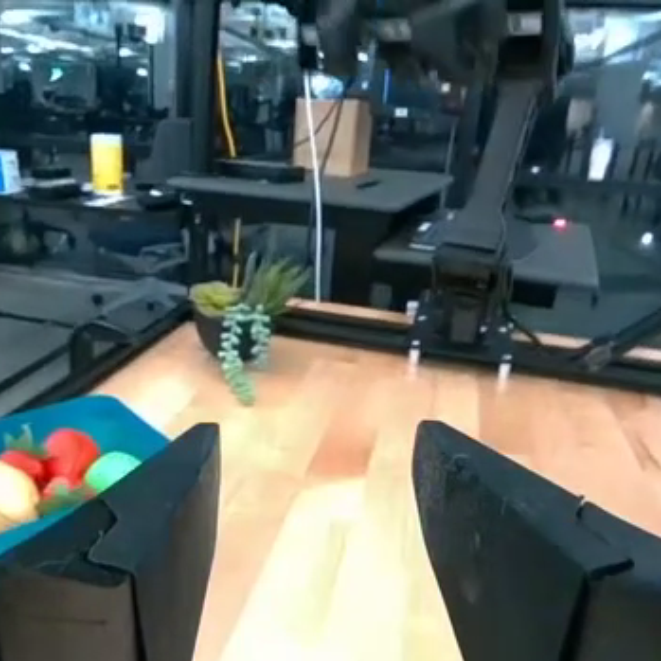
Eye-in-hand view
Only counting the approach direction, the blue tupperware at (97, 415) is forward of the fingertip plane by 32.3 cm.
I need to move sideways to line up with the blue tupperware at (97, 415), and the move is 13.6 cm to the left.
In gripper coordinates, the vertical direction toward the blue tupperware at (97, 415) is down.
